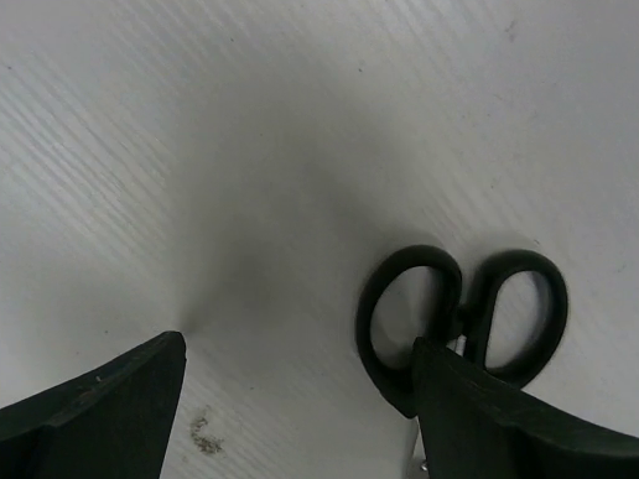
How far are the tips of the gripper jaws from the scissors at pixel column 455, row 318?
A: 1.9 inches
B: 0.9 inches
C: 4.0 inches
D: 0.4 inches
A
